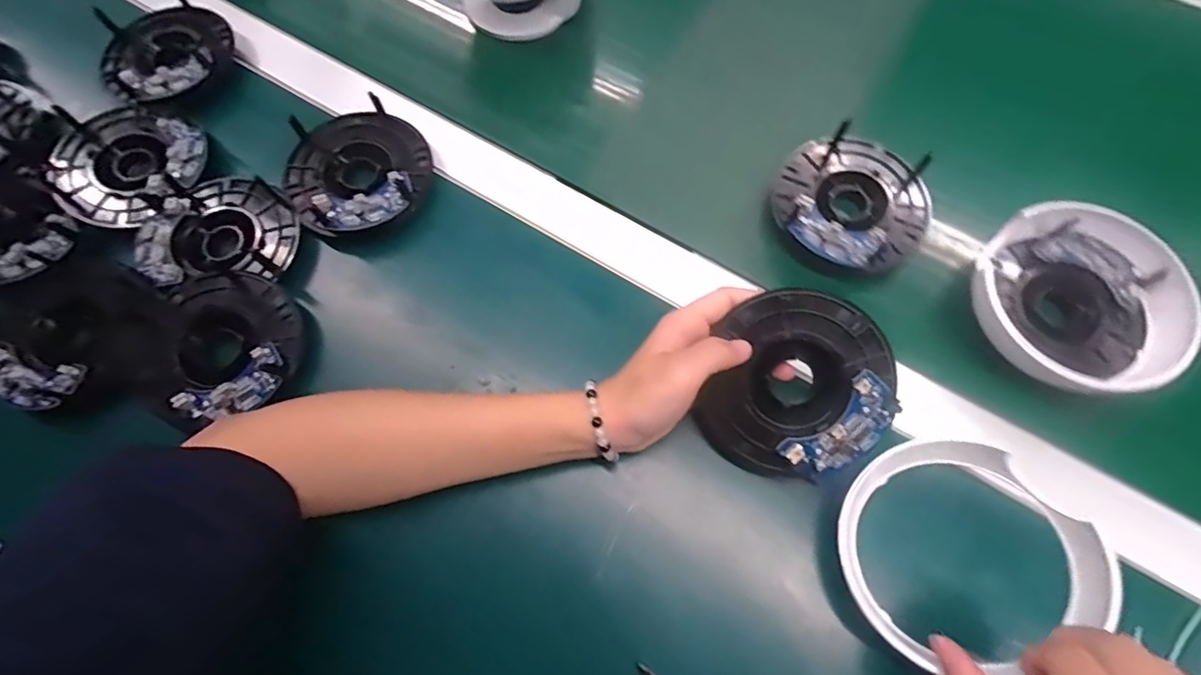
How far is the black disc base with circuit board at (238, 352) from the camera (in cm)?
35.8
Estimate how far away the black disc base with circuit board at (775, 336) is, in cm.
31.2
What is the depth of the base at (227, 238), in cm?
38.9
